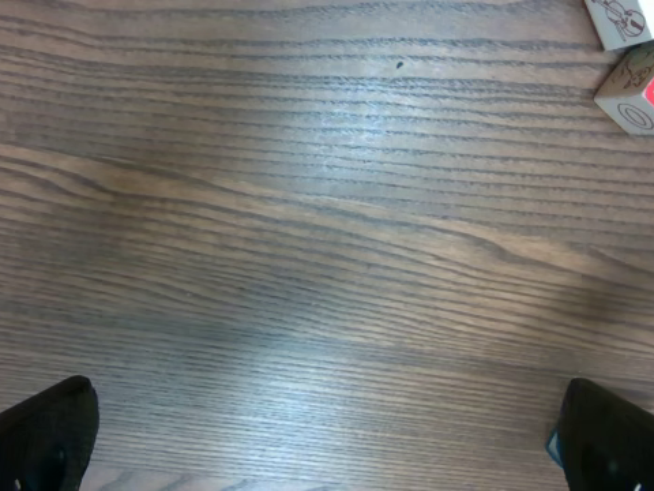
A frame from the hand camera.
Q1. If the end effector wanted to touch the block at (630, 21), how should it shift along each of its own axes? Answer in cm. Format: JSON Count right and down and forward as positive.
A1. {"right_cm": 13.3, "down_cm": -7.6, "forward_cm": 14.1}

